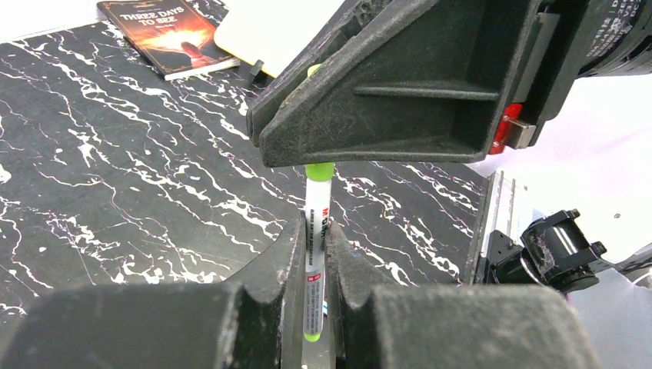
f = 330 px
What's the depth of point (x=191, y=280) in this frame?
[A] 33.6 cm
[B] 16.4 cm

A

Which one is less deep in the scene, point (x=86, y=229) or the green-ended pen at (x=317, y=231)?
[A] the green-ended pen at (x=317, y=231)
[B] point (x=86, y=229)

A

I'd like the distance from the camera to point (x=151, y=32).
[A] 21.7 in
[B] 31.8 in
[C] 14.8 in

A

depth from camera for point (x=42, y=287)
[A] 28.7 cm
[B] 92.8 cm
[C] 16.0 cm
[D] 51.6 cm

A

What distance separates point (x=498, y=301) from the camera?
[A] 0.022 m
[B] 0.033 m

B

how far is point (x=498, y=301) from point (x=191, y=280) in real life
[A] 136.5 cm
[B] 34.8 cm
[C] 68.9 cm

B

